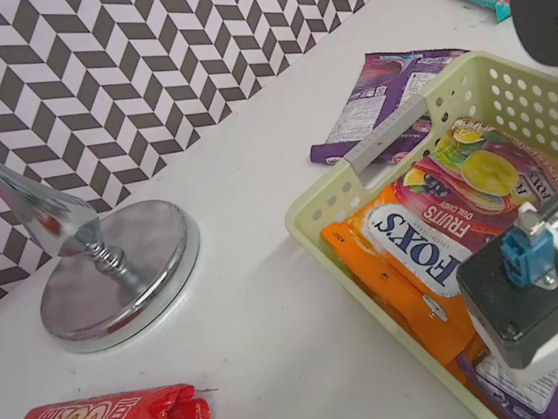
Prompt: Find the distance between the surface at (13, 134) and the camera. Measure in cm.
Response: About 58.4 cm.

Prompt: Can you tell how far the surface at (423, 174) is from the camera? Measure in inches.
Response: 14.9 in.

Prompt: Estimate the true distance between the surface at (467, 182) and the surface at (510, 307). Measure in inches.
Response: About 8.8 in.

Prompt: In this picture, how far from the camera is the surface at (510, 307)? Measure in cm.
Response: It's roughly 14.9 cm from the lens.

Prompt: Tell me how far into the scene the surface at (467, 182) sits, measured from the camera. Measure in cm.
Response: Looks like 35.5 cm.

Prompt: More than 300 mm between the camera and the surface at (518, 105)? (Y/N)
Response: Y

